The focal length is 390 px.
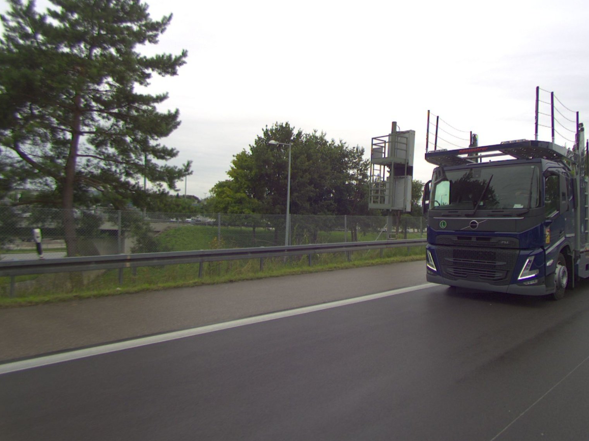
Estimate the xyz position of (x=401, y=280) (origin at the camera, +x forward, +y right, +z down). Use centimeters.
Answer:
(979, 277, 149)

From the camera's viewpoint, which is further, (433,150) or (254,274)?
(254,274)

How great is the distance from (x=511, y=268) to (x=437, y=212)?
1.89 m

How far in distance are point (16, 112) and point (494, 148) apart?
1343 centimetres

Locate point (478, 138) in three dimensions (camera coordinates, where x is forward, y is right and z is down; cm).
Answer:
(1020, 500, -216)

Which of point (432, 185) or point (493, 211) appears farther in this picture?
point (432, 185)

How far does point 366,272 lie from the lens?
11.5 metres

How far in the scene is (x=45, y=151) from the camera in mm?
11951

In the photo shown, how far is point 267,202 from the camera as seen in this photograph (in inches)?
1476

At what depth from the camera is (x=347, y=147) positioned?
47845 mm

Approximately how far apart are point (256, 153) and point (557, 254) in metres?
31.1

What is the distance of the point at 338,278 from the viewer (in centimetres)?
1012

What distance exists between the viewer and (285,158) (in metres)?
35.7

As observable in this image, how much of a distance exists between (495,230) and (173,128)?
12396 millimetres

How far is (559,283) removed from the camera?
708cm

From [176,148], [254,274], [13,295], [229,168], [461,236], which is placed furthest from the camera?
[229,168]

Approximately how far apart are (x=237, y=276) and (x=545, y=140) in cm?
765

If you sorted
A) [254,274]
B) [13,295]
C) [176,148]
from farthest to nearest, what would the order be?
[176,148]
[254,274]
[13,295]

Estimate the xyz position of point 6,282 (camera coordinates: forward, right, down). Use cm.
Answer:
(825, -585, 123)

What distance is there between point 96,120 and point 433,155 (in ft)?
38.0

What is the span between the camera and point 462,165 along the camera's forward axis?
795 cm

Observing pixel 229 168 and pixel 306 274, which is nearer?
pixel 306 274

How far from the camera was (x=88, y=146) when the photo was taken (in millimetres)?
13262
